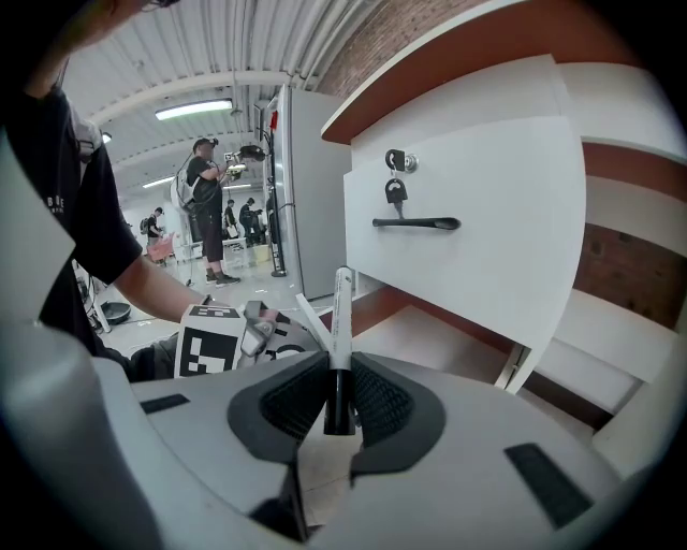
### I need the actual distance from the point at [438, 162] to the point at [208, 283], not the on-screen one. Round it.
They're about 92 in apart.

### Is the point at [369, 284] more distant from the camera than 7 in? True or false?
true

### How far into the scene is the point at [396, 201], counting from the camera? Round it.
Around 6 in.

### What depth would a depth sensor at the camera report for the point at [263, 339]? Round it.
The depth is 6 in.

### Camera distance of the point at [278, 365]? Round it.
The camera is 3 in from the point at [278, 365].

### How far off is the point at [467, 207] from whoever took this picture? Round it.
Around 5 in.

